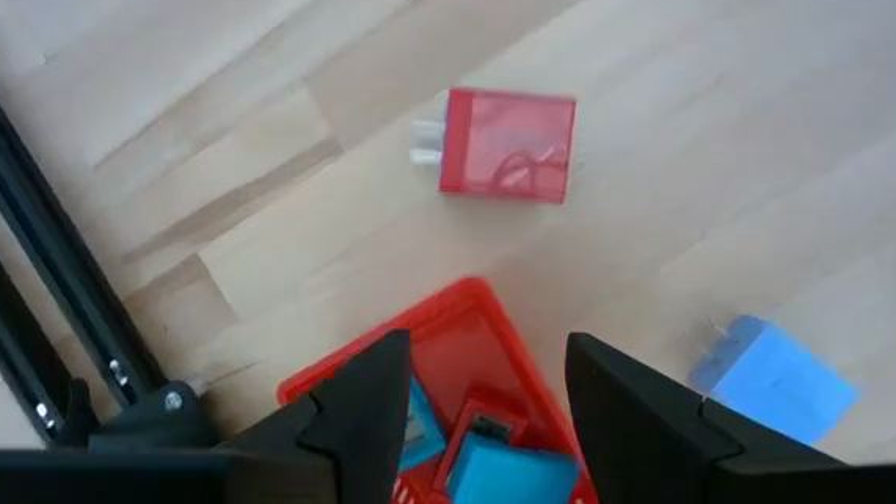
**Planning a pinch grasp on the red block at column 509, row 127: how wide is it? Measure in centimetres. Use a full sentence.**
For the red block at column 509, row 127, the width is 5.4 centimetres.

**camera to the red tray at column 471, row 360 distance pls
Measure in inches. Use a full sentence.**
Looking through the camera, the red tray at column 471, row 360 is about 11.1 inches away.

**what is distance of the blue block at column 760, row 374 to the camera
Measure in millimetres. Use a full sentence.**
The camera sees the blue block at column 760, row 374 at a depth of 242 millimetres.

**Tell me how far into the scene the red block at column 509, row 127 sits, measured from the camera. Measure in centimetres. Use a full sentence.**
The red block at column 509, row 127 is at a depth of 21.9 centimetres.

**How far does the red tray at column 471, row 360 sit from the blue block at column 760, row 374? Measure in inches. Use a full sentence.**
distance from the blue block at column 760, row 374 to the red tray at column 471, row 360 is roughly 5.6 inches

